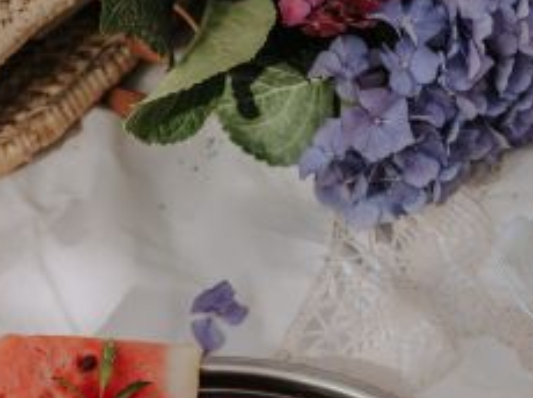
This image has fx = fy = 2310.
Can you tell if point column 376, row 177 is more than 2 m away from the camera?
no

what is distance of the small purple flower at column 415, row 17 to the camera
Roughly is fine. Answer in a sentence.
Looking through the camera, the small purple flower at column 415, row 17 is about 1.4 m away.

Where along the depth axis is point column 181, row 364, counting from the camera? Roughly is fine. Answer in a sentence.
In camera coordinates, point column 181, row 364 has a depth of 1.4 m.

